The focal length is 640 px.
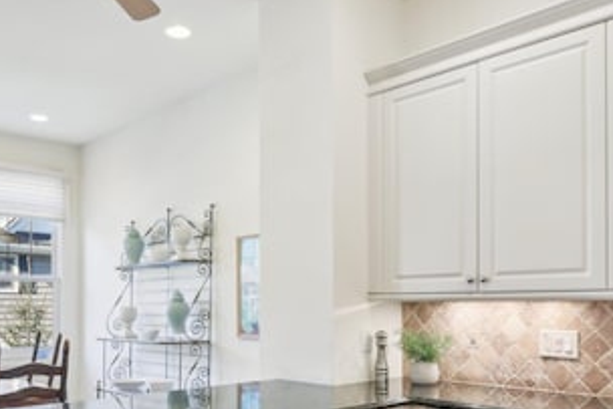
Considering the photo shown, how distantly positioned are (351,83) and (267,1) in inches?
28.8

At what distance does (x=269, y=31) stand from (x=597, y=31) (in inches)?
64.7

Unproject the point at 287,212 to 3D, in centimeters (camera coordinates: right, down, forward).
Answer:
(-11, 5, 334)

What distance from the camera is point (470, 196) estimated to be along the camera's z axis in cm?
295

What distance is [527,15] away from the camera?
2894 mm

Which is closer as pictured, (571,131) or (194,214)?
(571,131)

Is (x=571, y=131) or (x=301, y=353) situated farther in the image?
(x=301, y=353)

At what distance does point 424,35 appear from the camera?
3.60 m

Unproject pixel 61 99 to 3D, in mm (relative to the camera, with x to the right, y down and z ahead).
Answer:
(-2018, -844, 5242)

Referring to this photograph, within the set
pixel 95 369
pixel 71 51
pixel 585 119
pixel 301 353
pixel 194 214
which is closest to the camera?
pixel 585 119

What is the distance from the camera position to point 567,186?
8.78ft

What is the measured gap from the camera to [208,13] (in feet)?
12.5

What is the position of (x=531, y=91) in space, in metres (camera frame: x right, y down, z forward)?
(0.92, -0.45, 2.81)

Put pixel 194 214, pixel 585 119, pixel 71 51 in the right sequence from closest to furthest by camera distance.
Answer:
pixel 585 119 → pixel 71 51 → pixel 194 214

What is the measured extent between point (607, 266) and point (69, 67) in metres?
3.69

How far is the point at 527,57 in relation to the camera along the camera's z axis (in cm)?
284

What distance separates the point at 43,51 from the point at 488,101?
2.91 meters

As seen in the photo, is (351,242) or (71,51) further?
(71,51)

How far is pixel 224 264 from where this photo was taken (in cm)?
471

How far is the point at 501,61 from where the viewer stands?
115 inches

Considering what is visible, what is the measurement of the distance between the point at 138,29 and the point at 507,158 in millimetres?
2372

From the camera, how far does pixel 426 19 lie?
3.61m

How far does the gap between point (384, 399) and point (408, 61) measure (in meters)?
1.60
